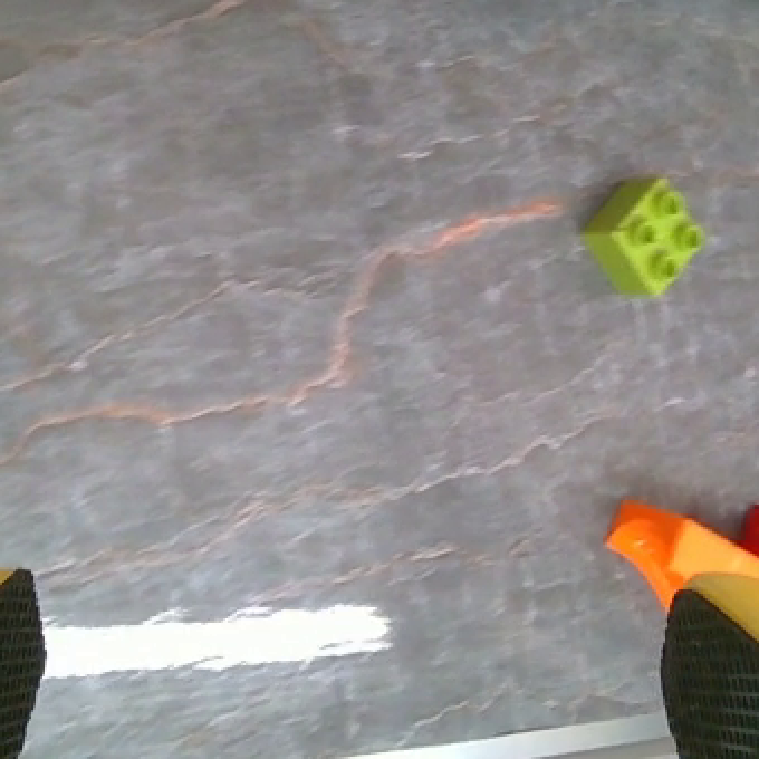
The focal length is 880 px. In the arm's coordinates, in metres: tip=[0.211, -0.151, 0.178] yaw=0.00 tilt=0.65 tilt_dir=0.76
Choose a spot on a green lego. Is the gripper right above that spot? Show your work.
Green lego: pixel (641, 235)
Where the gripper would land: (62, 407)
Error right in the picture: about 0.196 m
Error up in the picture: about 0.048 m
Picture right, in the arm's axes = (cos(yaw), sin(yaw)) = (cos(0.00), sin(0.00)) = (1.000, 0.000)
Picture up, in the arm's axes = (-sin(yaw), cos(yaw)) = (0.000, 1.000)
Move = error right * picture right + error up * picture up = 0.196 * (1.000, 0.000) + 0.048 * (0.000, 1.000) = (0.196, 0.048) m
Goal = tip + move = (0.211, -0.151) + (0.196, 0.048) = (0.407, -0.103) m
Distance to move = sqrt(0.196^2 + 0.048^2) = 0.202 m
Lined up (within 0.02 m)? 0.202 >= 0.02, so no
